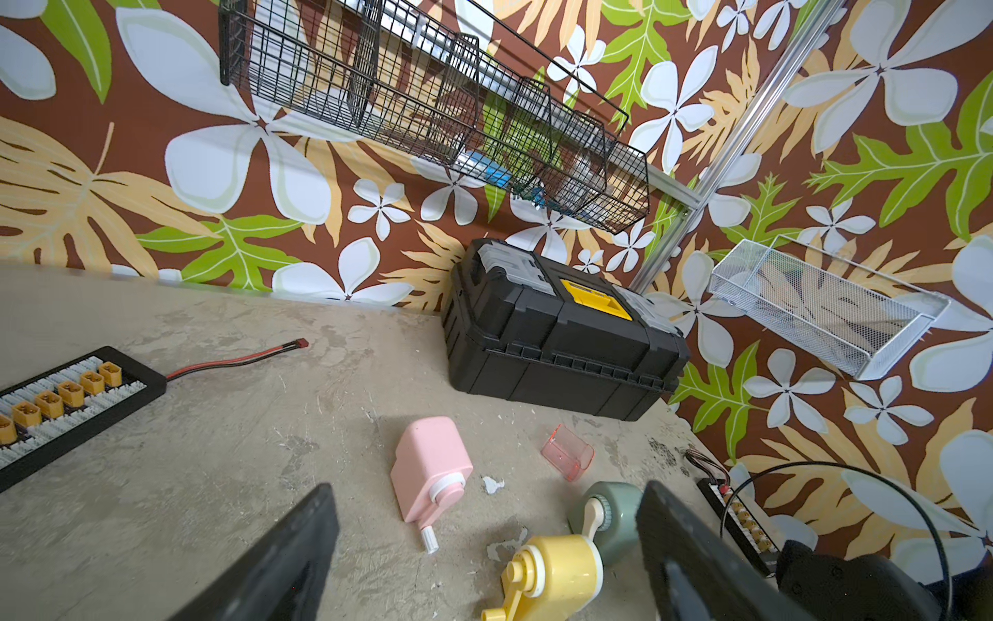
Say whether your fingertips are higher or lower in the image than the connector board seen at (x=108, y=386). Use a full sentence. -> The fingertips are lower in the image.
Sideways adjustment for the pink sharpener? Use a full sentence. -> The horizontal offset in the image from the tool tip to the pink sharpener is 0.056 metres to the left.
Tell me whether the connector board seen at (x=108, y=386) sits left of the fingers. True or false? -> true
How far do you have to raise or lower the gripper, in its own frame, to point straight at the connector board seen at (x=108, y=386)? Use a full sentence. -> In the gripper frame, the vertical correction needed to align with the connector board seen at (x=108, y=386) is 0.118 metres down.
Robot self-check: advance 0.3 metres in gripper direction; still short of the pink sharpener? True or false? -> false
